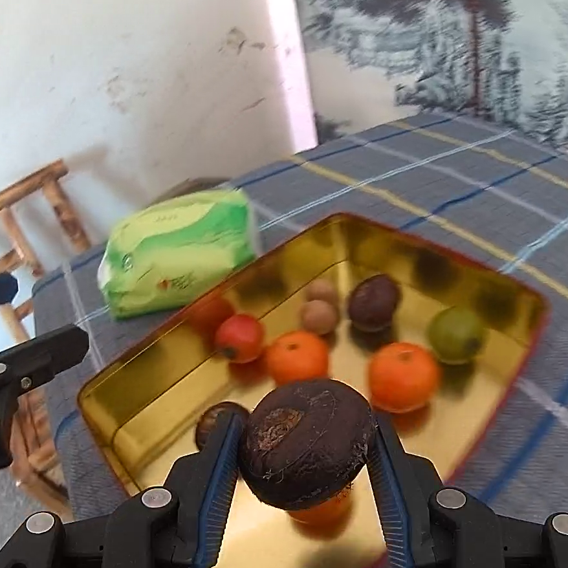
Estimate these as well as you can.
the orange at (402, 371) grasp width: 4.2 centimeters
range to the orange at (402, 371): 21.5 centimeters
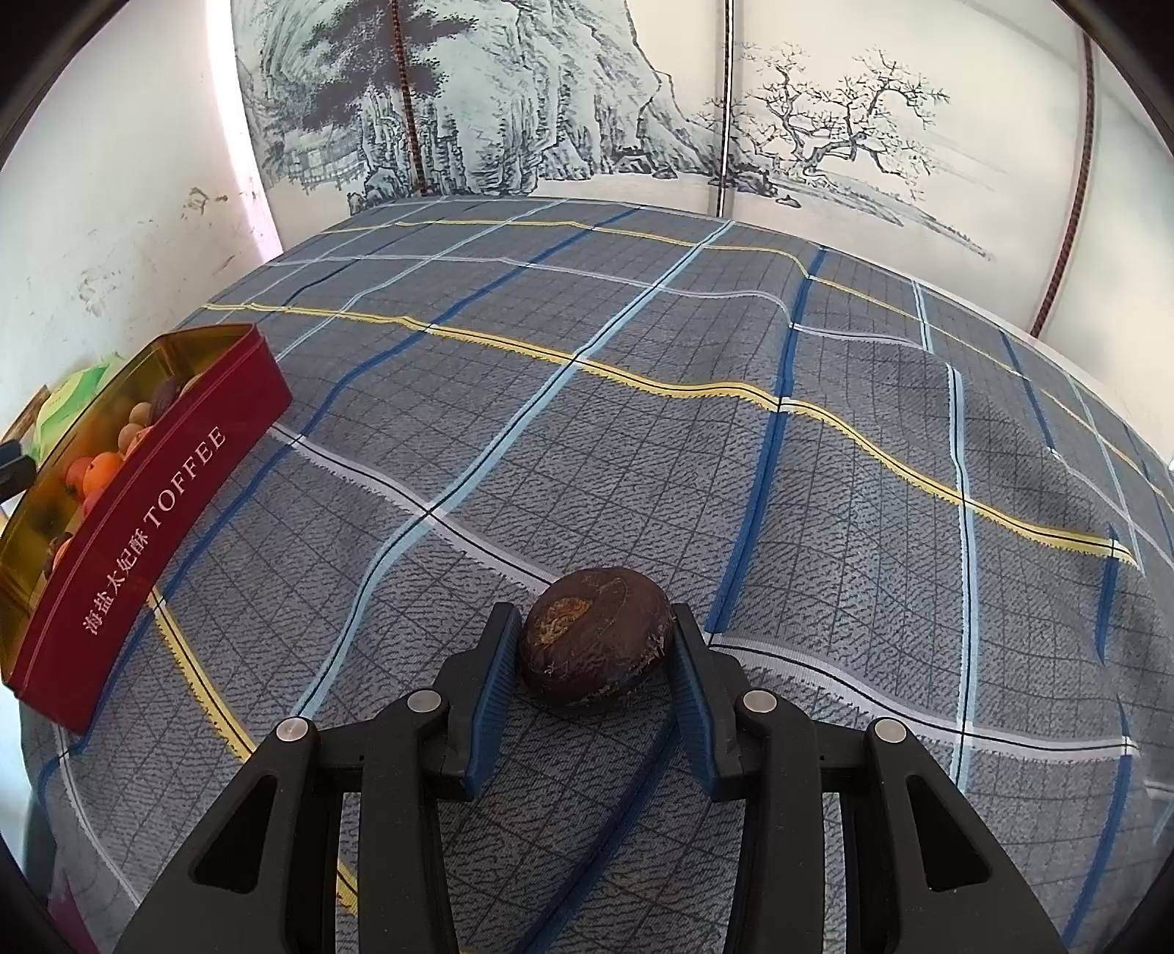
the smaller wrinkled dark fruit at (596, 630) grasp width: 3.6 centimeters
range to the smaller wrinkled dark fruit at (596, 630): 10.2 centimeters
